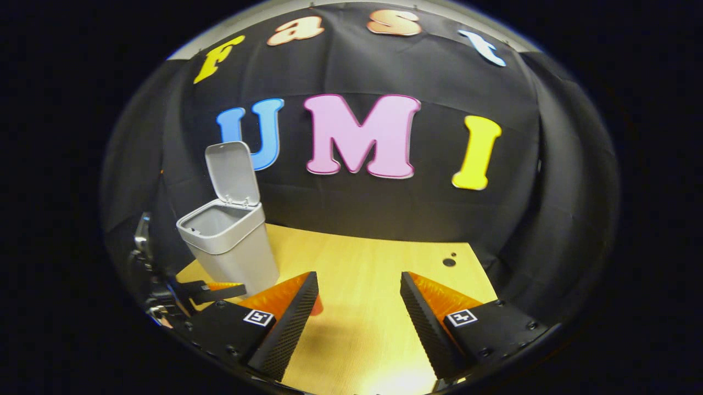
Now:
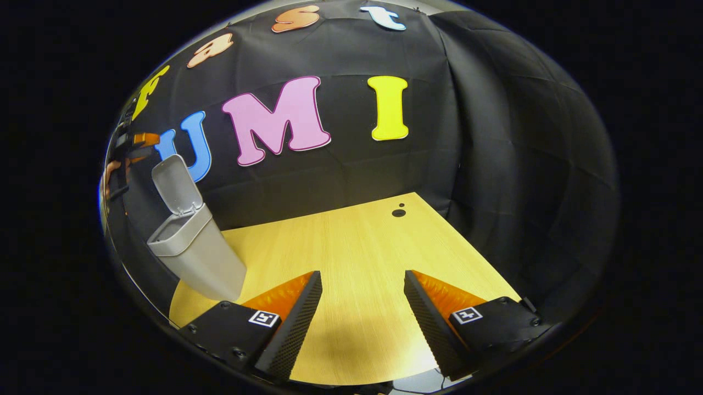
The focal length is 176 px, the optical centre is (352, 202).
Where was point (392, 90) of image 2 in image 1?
[486, 135]
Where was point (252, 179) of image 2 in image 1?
[316, 187]
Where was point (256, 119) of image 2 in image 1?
[341, 128]
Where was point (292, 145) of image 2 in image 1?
[371, 167]
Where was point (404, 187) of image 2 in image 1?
[460, 236]
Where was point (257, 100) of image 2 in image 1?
[347, 106]
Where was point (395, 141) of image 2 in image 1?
[471, 191]
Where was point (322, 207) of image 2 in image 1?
[376, 235]
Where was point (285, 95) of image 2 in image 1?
[379, 110]
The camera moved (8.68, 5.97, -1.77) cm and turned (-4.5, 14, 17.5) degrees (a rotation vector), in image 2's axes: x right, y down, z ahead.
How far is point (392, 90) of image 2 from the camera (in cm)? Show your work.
Match in image 1: (486, 135)
Lens distortion: too large to triangulate
Depth ≈ 47.8 cm
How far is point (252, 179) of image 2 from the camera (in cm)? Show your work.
Match in image 1: (316, 187)
Lens distortion: too large to triangulate
Depth ≈ 57.8 cm
